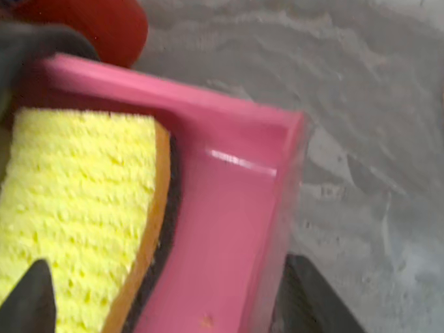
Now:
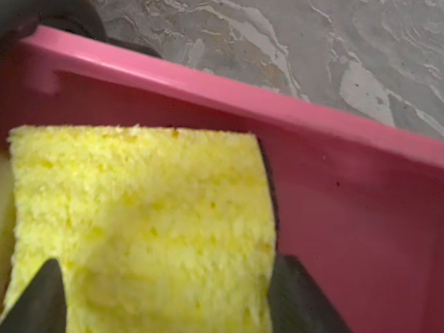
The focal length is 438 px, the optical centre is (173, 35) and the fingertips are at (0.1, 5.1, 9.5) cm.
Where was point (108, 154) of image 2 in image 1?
[67, 125]
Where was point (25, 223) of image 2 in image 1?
[13, 165]
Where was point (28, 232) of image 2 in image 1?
[13, 170]
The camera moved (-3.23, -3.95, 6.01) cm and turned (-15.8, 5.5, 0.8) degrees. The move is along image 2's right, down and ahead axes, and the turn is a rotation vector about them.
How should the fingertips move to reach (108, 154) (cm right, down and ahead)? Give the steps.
In image 1: (67, 125)
Lens distortion: small
Corrected for the turn = (67, 125) rotated by (15.8, -5.5, -0.8) degrees = (24, 5)
Shift in y = 5 - 154 = -149 px
Pixels from centre = 5 - 35 = -30 px
Depth = (focal length * move down - pixels from centre * move ahead) / shift = (438 * (-3.95) - (-30) * 6.01) / (-149) = (-1730.1 - (-180.3)) / (-149) = -1549.8 / (-149) = 10.4 cm
Right of the camera ≈ -1.5 cm
Down from the camera ≈ 2.6 cm
Offset = (right, down, depth) - fingertips = (-1.5, 2.6, 10.4) - (0.1, 5.1, 9.5) = (-1.6, -2.5, 0.9) cm
Between the fingers? no
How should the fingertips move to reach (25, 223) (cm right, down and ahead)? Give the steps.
In image 1: (13, 165)
Lens distortion: small
Corrected for the turn = (13, 165) rotated by (15.8, -5.5, -0.8) degrees = (-28, 46)
Shift in y = 46 - 223 = -177 px
Pixels from centre = 46 - 35 = 11 px
Depth = (focal length * move down - pixels from centre * move ahead) / shift = (438 * (-3.95) - 11 * 6.01) / (-177) = (-1730.1 - 66.11) / (-177) = -1796.21 / (-177) = 10.1 cm
Right of the camera ≈ -3.4 cm
Down from the camera ≈ 4.1 cm
Offset = (right, down, depth) - fingertips = (-3.4, 4.1, 10.1) - (0.1, 5.1, 9.5) = (-3.5, -1.0, 0.6) cm
Between the fingers? maybe
